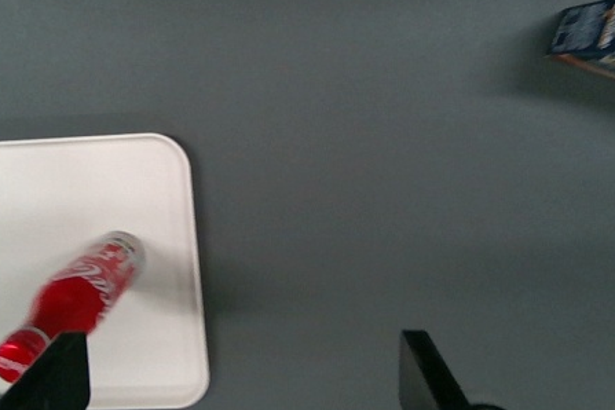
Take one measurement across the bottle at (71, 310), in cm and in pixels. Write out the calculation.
True size: about 4.7 cm
Opposite edges: (45, 284), (91, 330)
Apparent size = sqrt((91 - 45)^2 + (330 - 284)^2) = 65 px
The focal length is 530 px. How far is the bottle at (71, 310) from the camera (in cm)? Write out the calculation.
Distance = focal length * true size / apparent size = 530 * 4.7 / 65 = 38.3 cm
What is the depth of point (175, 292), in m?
0.495
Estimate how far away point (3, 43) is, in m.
0.465
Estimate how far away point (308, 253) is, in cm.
48.7
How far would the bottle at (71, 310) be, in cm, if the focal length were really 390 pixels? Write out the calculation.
Distance = focal length * true size / apparent size = 390 * 4.7 / 65 = 28.2 cm
